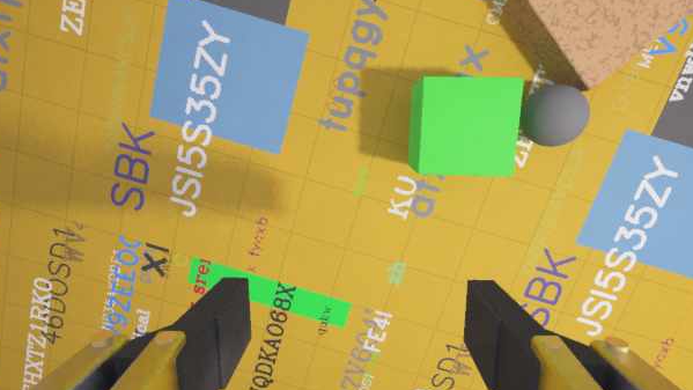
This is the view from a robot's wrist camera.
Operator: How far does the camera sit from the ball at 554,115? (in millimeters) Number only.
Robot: 204
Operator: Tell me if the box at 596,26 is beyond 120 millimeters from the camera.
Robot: Yes.
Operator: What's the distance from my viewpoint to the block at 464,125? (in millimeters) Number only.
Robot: 192
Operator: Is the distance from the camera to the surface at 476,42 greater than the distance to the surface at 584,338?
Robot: No.
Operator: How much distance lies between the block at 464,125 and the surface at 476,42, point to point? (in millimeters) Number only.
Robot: 81
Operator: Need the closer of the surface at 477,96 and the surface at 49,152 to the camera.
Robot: surface at 477,96
